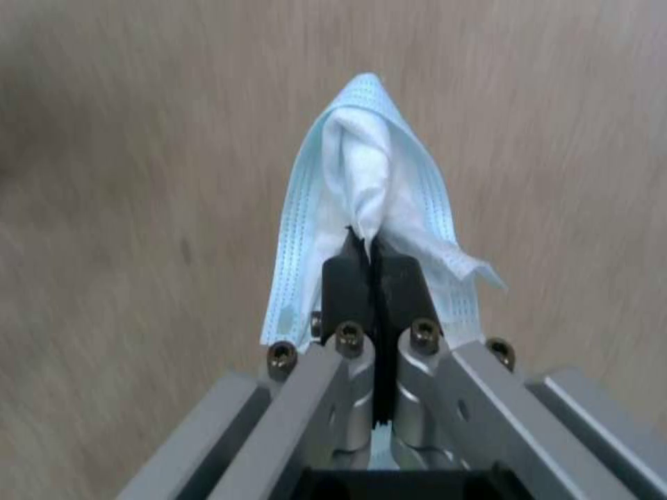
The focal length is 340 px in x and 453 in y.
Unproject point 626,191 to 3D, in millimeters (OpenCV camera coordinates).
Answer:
(243, -37, 283)

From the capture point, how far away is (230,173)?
290 millimetres

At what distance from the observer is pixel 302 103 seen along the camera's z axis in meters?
0.31

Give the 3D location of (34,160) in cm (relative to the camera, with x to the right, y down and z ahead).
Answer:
(-26.5, -5.9, 29.4)

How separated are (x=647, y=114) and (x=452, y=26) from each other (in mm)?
184

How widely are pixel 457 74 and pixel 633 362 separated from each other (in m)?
0.23

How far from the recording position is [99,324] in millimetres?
251

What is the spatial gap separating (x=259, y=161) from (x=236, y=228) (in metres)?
0.05

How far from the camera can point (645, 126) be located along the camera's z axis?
302 millimetres

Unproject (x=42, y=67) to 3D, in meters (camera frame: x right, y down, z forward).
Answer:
(-0.285, -0.133, 0.324)

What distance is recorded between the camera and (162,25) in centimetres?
34.2

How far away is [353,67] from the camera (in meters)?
0.32

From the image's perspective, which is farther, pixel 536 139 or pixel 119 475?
pixel 536 139

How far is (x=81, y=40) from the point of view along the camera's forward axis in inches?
13.20

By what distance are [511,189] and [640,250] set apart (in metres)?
0.10

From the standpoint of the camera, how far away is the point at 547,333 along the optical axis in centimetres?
24.8

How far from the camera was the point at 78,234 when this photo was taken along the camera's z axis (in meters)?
0.27

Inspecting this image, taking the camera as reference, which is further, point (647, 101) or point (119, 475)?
point (647, 101)

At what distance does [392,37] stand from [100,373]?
1.095 ft

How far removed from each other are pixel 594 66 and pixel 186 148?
0.39 meters

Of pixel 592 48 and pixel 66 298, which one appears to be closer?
pixel 66 298
